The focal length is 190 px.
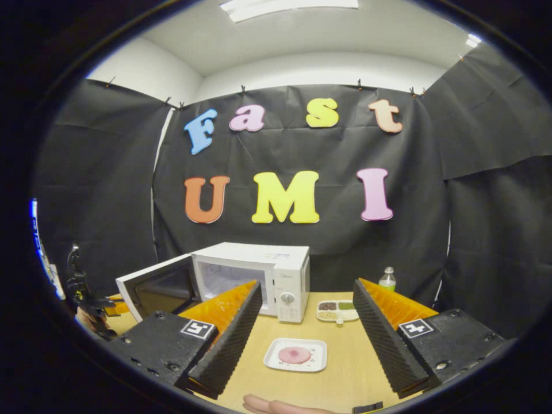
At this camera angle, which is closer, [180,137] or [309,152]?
[309,152]

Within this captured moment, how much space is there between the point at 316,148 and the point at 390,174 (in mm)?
419

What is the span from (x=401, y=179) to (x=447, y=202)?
337 mm

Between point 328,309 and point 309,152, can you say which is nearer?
point 328,309

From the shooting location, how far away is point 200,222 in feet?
3.340

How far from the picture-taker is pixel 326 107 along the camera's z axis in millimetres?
933

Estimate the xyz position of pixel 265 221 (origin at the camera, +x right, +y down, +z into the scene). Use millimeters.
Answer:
(-52, 84, 943)

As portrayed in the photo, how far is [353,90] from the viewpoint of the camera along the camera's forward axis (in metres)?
0.905

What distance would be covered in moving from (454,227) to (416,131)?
26.68 inches

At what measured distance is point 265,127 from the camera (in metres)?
0.994

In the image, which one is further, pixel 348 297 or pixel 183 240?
pixel 183 240

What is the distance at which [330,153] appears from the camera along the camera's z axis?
91.7cm

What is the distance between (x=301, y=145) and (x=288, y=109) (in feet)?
0.962

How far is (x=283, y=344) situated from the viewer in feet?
1.254

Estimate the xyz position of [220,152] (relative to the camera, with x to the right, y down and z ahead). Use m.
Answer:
(-0.339, -0.369, 1.031)

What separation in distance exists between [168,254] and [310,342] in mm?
1073

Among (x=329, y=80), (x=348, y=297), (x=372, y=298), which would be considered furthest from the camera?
(x=329, y=80)

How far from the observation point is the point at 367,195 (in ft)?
2.690

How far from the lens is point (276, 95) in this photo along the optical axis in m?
0.990

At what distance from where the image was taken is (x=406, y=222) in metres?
0.774

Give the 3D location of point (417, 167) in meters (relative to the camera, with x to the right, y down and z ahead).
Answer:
(0.765, -0.259, 0.774)

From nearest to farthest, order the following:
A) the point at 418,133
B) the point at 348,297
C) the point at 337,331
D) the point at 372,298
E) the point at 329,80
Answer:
1. the point at 372,298
2. the point at 337,331
3. the point at 348,297
4. the point at 418,133
5. the point at 329,80

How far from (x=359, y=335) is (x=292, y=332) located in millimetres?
203
